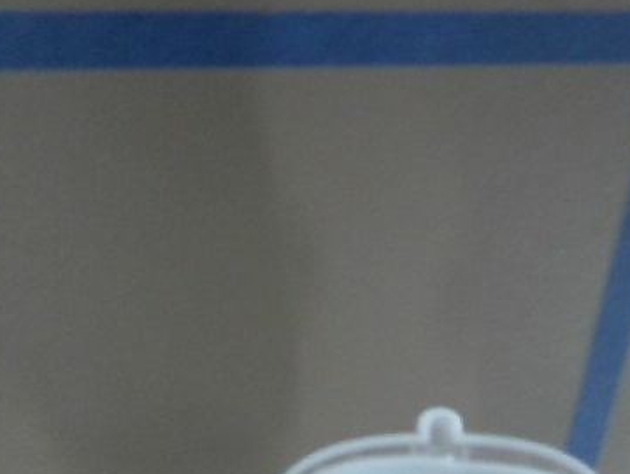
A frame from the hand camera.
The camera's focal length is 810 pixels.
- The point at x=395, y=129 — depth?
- 16.5 cm
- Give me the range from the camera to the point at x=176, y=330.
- 18.3 cm
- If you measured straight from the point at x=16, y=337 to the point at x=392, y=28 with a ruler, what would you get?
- 10.3 cm
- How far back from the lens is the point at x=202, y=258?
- 17.5 cm
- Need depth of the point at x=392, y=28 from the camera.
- 15.6 cm
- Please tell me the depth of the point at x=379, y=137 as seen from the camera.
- 16.5 cm
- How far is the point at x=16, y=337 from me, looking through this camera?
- 18.1 cm
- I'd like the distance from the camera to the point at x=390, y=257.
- 17.8 cm
